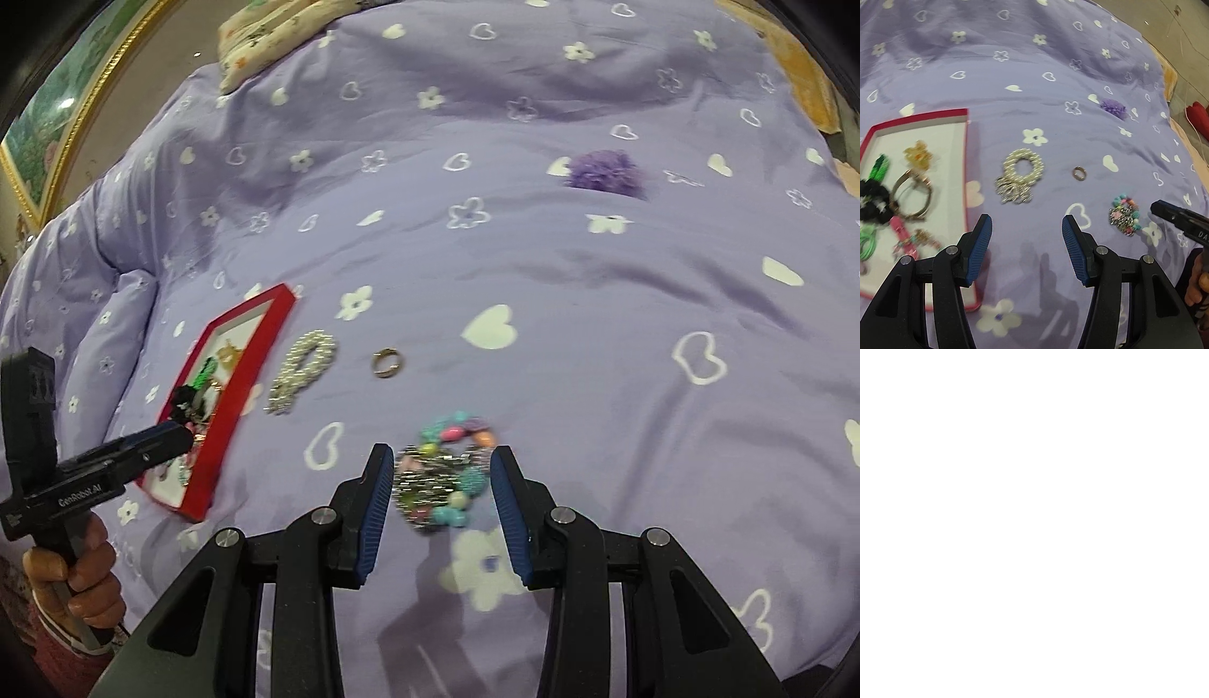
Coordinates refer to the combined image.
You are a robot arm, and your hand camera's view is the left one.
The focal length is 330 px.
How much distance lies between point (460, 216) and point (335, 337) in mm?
176

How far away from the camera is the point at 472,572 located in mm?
124

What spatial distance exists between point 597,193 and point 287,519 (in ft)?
1.200

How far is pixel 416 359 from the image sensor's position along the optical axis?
23.3 cm

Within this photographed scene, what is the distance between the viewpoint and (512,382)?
19.0 centimetres

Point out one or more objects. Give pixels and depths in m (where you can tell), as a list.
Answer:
- bedspread (592, 322): 0.190 m
- beaded bracelet (444, 476)

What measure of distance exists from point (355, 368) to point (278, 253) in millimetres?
346

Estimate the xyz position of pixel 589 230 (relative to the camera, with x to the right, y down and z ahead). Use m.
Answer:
(0.122, -0.110, 0.229)

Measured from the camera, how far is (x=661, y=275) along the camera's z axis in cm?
17.9

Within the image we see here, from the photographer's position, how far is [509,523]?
0.089 meters

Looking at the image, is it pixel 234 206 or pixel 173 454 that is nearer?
pixel 173 454

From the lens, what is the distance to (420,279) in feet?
0.937

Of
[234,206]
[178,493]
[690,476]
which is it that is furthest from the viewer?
[234,206]

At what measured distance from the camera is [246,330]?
16.02 inches

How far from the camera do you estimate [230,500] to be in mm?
218

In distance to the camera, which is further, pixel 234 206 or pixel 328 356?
pixel 234 206

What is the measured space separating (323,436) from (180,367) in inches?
16.79

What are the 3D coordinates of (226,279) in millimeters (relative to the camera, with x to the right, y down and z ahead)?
(-394, -167, 516)
